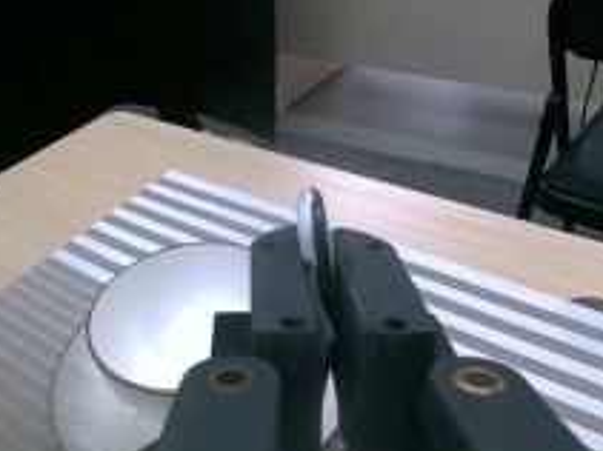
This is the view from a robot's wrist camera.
Prompt: What is the depth value of the small bowl at [170, 315]? Answer in millimetres.
Response: 364 mm

Prompt: What is the depth value of pixel [561, 312]? Answer in millimetres.
Response: 415 mm

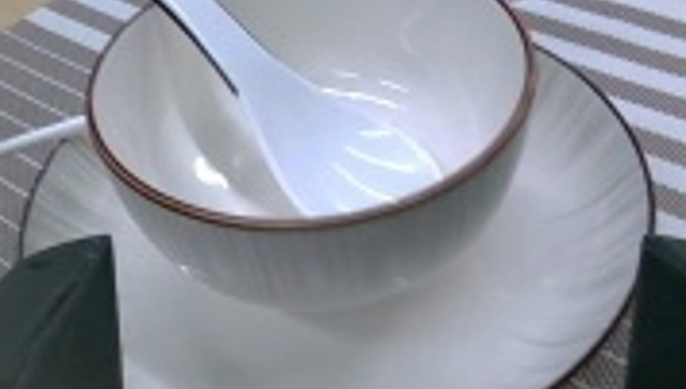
Prompt: What is the depth value of the saucer at [526, 313]? Answer in millimetres.
Response: 234 mm

Prompt: What is the depth value of the white spoon at [237, 67]? Answer in millimetres.
Response: 241 mm

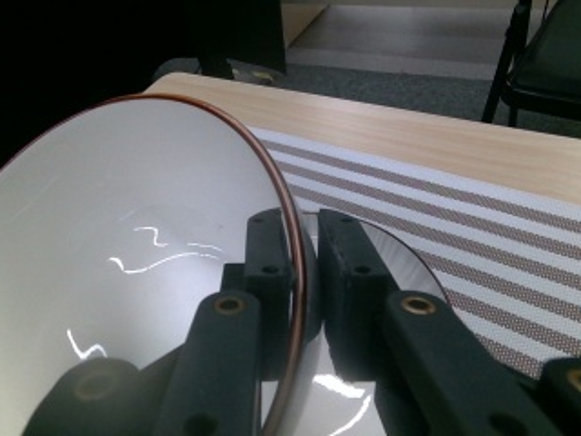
Prompt: What is the depth value of the bowl at [89, 273]? Answer in millimetres.
Response: 183 mm

Prompt: What is the depth value of pixel [409, 262]? Answer in millimetres.
Response: 260 mm

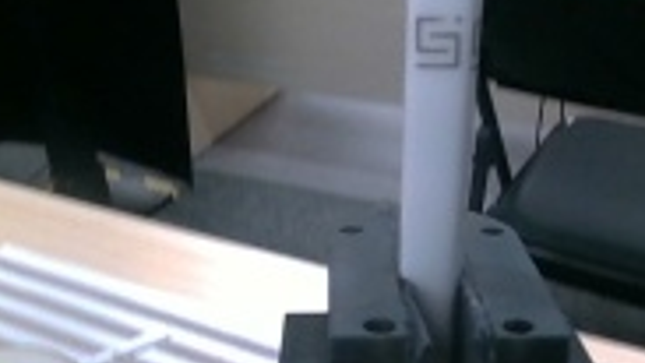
Prompt: What is the depth value of the smooth white chopstick at [442, 29]? Answer in millimetres.
Response: 78 mm

Prompt: What is the depth value of pixel [142, 297]? Answer in millimetres.
Response: 541 mm

